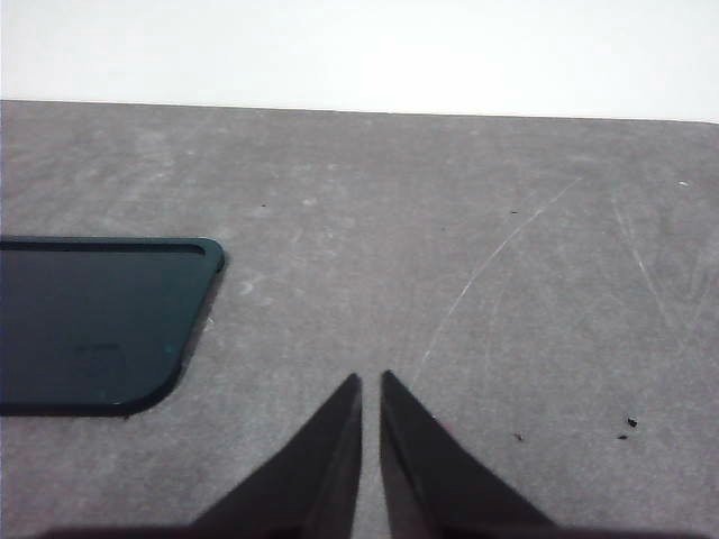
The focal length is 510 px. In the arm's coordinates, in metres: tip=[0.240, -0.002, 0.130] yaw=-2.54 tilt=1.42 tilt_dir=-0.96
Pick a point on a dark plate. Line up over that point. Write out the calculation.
Dark plate: at (94, 326)
Where the gripper would land: below the picture
Error right in the picture ≈ -0.165 m
Error up in the picture ≈ 0.155 m
Picture right, in the arm's axes = (cos(yaw), sin(yaw)) = (cos(-2.54), sin(-2.54)) = (-0.824, -0.566)
Picture up, in the arm's axes = (-sin(yaw), cos(yaw)) = (0.566, -0.824)
Move = error right · picture right + error up · picture up = -0.165 · (-0.824, -0.566) + 0.155 · (0.566, -0.824) = (0.224, -0.034) m
New position = tip + move = (0.240, -0.002) + (0.224, -0.034) = (0.464, -0.036) m
Length of the move = √(0.224² + (-0.034)²) = 0.227 m
Lined up before the move (within 0.02 m)? 0.227 ≥ 0.02, so no
